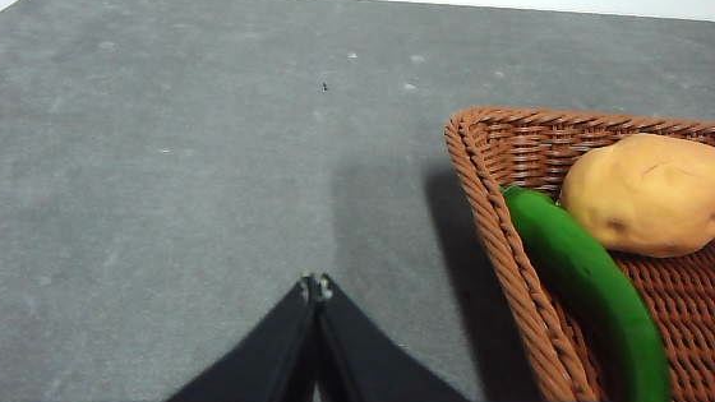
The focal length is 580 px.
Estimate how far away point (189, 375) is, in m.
0.26
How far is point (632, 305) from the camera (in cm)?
25.3
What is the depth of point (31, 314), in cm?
27.8
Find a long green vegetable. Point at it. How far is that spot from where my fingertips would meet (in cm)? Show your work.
Where the fingertips would meet: at (315, 294), depth ≈ 13.3 cm
Long green vegetable: at (594, 283), depth ≈ 26.6 cm
Forward = object depth - fingertip depth = 26.6 - 13.3 = 13.3 cm
Right of the fingertips ≈ 12.7 cm
Down from the fingertips ≈ 2.2 cm
Straight-line distance = √(forward² + right² + down²) = √(13.3² + 12.7² + 2.2²) = 18.5 cm
